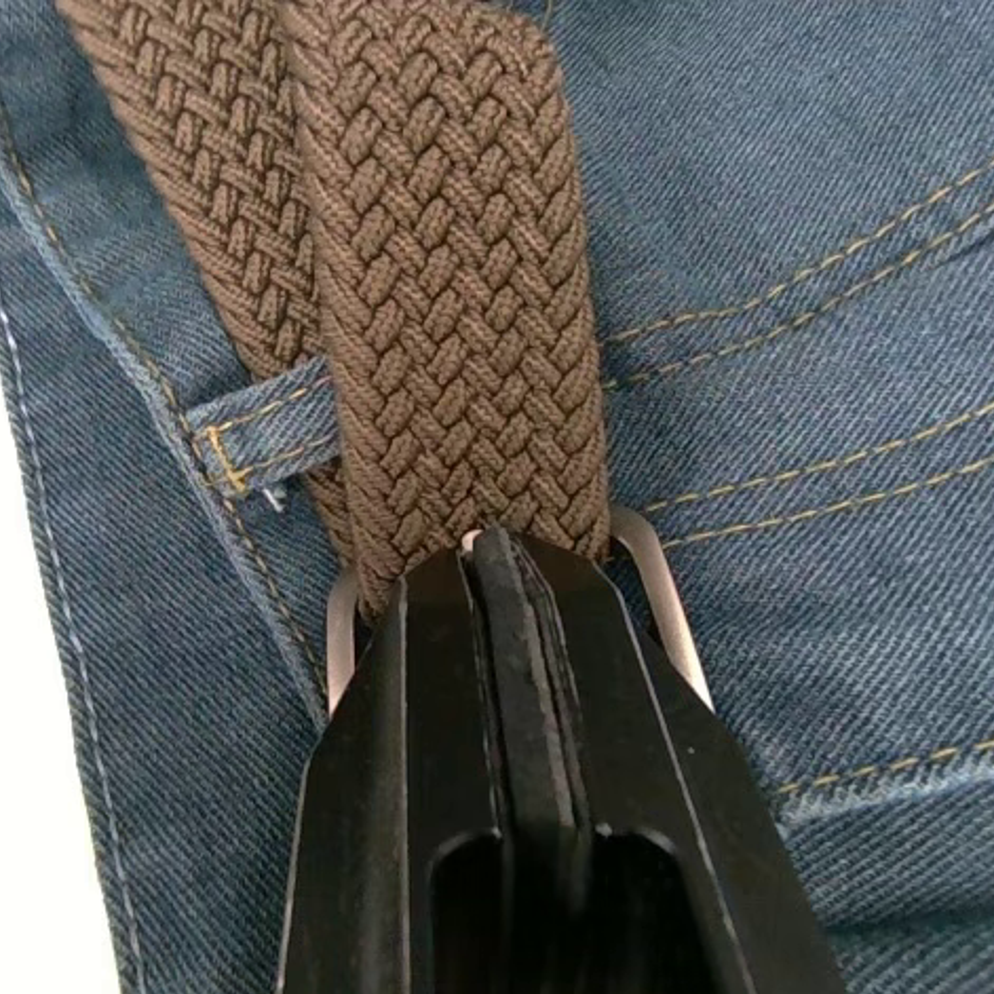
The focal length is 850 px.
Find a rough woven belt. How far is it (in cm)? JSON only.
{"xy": [361, 159], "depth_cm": 9.2}
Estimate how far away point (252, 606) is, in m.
0.110
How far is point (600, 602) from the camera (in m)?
0.076
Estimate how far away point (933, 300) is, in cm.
11.1
